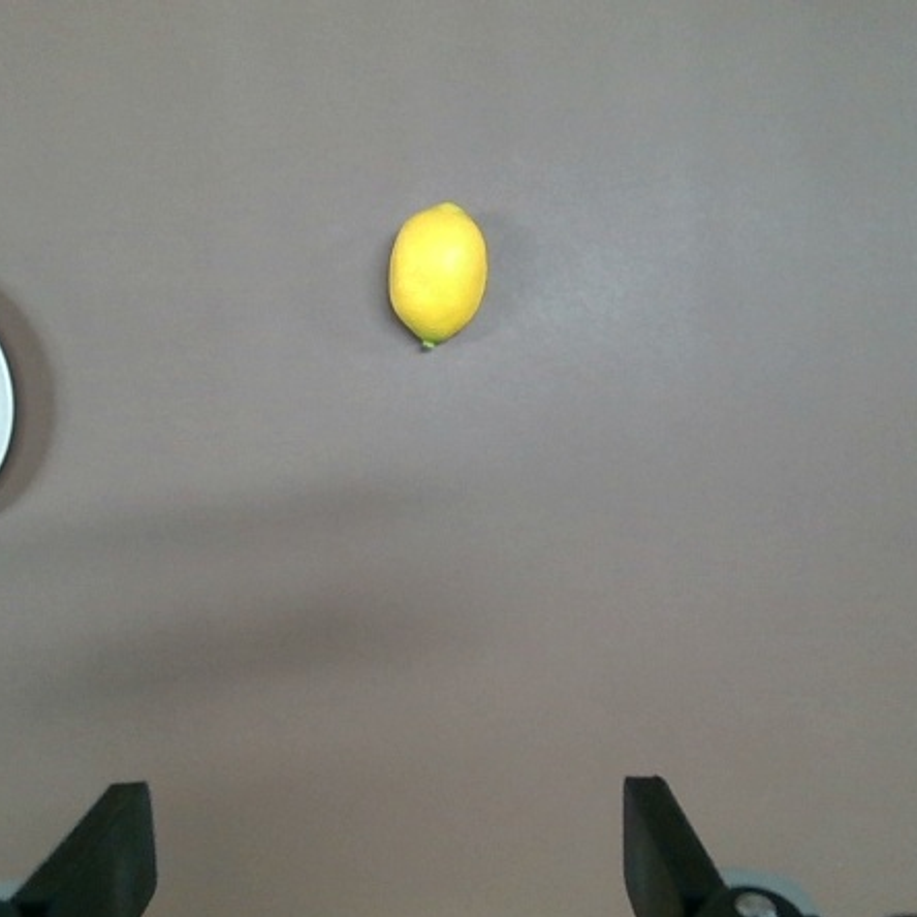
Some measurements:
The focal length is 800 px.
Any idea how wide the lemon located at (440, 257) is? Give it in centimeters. 6.3 centimeters
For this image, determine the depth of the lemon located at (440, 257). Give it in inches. 19.9 inches
